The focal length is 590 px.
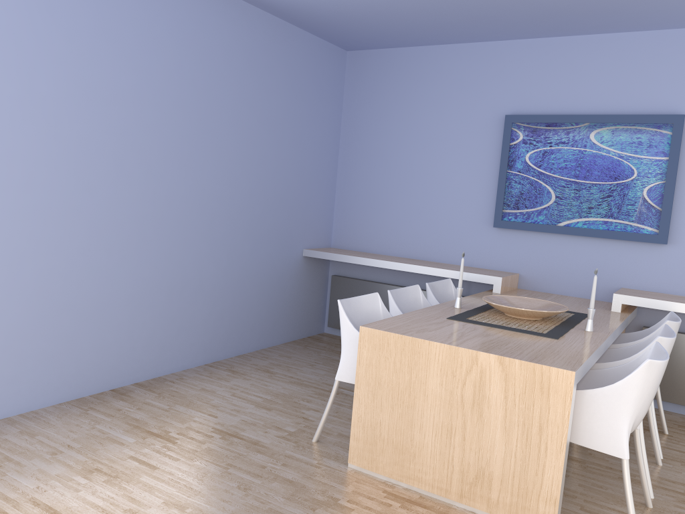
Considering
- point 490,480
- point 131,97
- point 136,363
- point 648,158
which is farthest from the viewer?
point 648,158

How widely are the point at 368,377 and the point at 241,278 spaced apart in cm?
209

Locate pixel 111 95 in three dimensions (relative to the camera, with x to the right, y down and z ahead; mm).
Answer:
(-1367, -956, 3509)

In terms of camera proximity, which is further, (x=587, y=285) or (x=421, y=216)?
(x=421, y=216)

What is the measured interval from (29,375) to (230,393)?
1189mm

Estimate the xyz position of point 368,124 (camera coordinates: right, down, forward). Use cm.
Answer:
(24, -123, 548)

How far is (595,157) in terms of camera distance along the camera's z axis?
14.4 feet

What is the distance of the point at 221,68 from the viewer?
13.9 ft

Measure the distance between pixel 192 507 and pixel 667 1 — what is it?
154 inches

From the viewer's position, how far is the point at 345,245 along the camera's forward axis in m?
5.67

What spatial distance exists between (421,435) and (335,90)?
364 cm

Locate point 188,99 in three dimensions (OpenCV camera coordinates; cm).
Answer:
(-104, -106, 401)

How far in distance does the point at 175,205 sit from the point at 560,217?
112 inches

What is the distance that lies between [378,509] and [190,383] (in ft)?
6.13

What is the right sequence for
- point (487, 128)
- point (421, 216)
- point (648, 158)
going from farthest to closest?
point (421, 216)
point (487, 128)
point (648, 158)

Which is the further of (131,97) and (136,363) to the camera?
(136,363)

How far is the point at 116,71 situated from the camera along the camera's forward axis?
3.52 meters

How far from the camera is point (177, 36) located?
387cm

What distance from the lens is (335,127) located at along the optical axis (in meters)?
5.56

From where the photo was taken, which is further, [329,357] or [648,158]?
[329,357]

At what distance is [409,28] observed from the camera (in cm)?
468

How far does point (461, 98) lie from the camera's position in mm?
5002

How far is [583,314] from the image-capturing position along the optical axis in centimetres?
378
